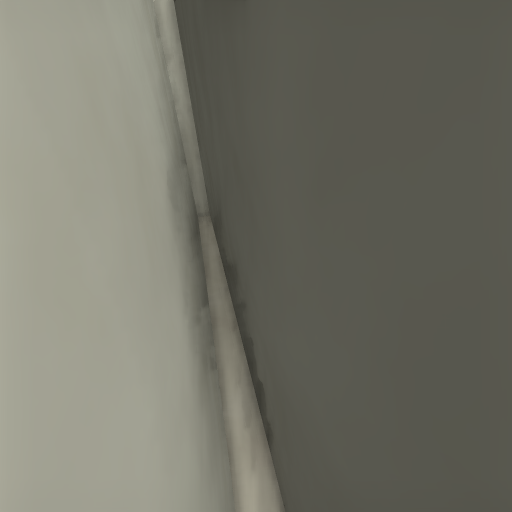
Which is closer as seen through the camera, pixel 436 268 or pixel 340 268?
pixel 436 268

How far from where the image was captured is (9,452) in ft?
0.213

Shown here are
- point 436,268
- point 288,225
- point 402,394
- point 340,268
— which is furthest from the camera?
point 288,225

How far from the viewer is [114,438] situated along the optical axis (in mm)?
118

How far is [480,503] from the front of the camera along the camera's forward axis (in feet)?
0.243

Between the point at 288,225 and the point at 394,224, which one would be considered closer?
the point at 394,224

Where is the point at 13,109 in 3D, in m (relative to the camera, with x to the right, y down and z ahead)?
(-0.108, -0.065, 0.091)

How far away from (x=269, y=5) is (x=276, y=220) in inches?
6.64

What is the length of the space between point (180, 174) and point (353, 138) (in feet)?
3.436

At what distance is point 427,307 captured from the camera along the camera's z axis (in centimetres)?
8.0

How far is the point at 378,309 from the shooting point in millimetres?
105

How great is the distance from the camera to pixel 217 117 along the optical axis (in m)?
0.511

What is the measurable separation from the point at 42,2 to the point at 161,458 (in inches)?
13.38

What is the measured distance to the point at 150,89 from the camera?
0.526m

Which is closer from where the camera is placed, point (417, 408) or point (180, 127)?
point (417, 408)

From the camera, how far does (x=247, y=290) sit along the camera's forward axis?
557 millimetres

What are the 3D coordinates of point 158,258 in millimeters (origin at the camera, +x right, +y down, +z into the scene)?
(-138, 4, 290)

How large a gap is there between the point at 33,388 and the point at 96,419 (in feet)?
0.152

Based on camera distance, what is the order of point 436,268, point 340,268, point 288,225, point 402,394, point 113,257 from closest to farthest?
point 436,268 < point 402,394 < point 340,268 < point 113,257 < point 288,225

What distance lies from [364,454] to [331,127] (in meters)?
0.214

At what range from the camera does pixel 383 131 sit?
0.084m

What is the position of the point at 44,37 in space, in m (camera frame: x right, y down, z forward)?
(-0.127, -0.132, 0.123)

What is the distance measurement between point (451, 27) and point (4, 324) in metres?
0.168
